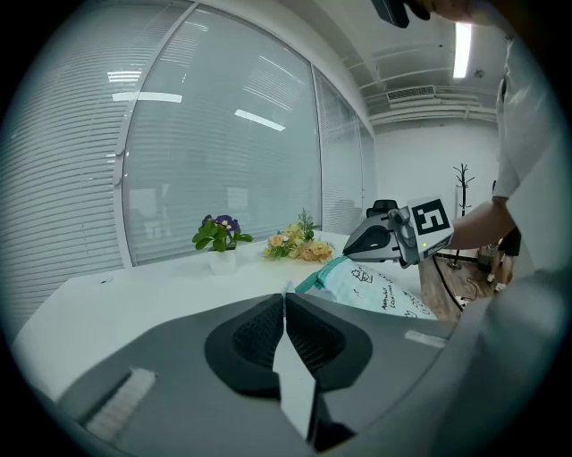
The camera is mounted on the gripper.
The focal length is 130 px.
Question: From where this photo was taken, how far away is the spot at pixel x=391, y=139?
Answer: around 2038 mm

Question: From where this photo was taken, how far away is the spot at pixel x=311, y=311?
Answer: around 75 mm

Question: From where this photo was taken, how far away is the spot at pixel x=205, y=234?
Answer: around 268 mm

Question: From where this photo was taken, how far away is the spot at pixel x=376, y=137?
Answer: around 2233 mm

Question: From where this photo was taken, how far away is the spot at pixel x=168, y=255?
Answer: around 383 mm

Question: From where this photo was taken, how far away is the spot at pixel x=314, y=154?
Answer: around 876 mm

